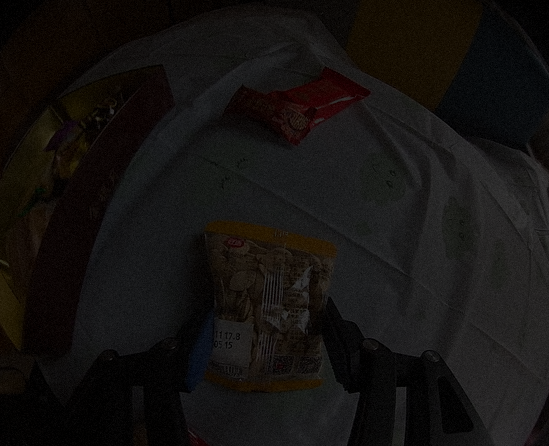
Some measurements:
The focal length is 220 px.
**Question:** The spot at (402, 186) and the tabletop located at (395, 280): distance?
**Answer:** Around 0.081 m.

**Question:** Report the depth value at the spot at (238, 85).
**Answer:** Somewhere near 0.201 m.

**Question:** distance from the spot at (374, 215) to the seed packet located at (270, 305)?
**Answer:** approx 0.101 m

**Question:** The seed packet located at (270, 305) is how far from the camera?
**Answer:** Around 0.100 m.

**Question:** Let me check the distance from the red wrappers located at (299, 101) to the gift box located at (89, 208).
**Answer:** approx 0.186 m

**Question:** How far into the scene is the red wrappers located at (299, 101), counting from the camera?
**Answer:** It's about 0.165 m away.

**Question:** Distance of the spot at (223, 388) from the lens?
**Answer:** It's about 0.100 m away.

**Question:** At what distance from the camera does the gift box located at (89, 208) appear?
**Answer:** I'd say 0.118 m.

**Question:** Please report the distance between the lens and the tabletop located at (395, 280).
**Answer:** Somewhere near 0.132 m.

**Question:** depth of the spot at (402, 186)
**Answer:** It's 0.163 m away.

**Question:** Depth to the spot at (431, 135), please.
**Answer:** Roughly 0.194 m.

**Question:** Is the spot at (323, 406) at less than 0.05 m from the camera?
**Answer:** no

